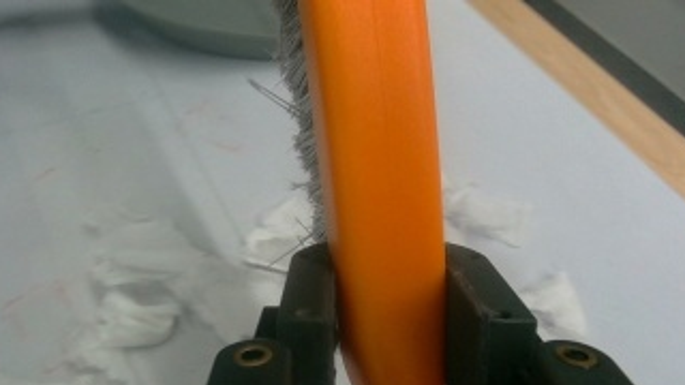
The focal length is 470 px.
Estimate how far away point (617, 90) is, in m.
0.439
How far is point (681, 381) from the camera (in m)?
0.257
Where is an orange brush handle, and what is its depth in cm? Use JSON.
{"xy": [364, 35], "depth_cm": 8.0}
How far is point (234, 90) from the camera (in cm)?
32.2
